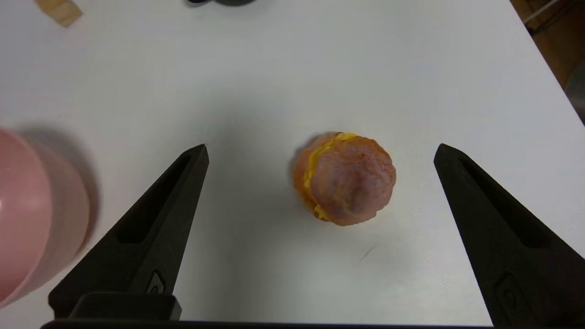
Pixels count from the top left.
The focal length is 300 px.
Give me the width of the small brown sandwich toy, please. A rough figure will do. 76mm
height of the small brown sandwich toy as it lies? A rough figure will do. 62mm
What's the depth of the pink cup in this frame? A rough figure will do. 299mm
